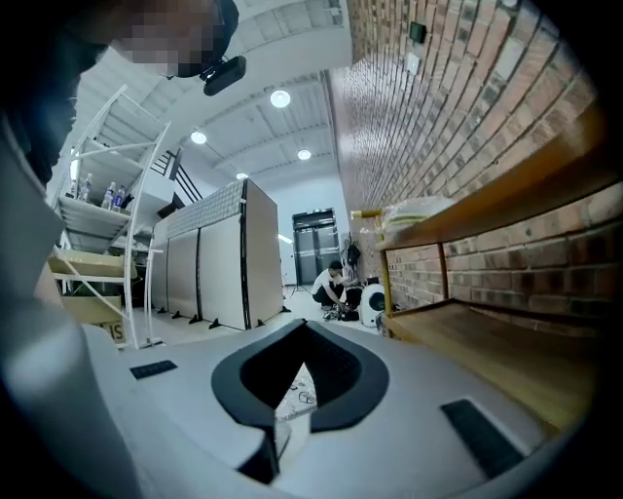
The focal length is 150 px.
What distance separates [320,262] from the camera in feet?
19.845

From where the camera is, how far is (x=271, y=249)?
2.074 m

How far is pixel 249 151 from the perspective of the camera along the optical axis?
5243 millimetres

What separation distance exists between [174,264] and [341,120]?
4150mm

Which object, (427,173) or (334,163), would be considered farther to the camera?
(334,163)

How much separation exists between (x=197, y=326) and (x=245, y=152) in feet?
20.928

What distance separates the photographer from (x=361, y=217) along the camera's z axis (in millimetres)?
453

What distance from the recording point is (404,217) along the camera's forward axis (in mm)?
217

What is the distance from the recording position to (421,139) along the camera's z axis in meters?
0.509

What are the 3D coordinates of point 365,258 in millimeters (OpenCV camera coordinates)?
(1139, 212, 2758)

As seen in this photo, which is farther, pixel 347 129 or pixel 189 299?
pixel 347 129

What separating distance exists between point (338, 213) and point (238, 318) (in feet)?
17.492

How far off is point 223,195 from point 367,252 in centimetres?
244.8

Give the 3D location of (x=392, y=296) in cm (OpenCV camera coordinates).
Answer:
(87.1, 49.7, 133.6)

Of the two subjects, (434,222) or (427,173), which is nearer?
(434,222)

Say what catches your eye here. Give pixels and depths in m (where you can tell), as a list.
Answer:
- thin white printed strip (295, 396)
- person (331, 284): 2.036 m

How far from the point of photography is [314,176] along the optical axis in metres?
6.264

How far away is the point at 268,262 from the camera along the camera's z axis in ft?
6.385
